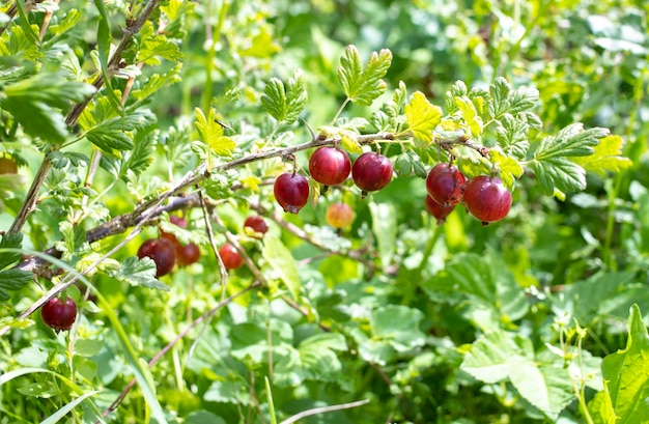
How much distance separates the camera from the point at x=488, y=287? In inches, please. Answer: approx. 18.1 in
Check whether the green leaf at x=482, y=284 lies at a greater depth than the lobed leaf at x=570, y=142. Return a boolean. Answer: true
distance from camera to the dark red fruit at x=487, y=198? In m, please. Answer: approx. 0.328 m
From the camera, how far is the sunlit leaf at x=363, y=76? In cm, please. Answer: approx. 34.0 cm
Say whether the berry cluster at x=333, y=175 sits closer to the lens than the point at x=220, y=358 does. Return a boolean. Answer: true
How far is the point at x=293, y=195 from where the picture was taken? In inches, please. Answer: approx. 13.4 in
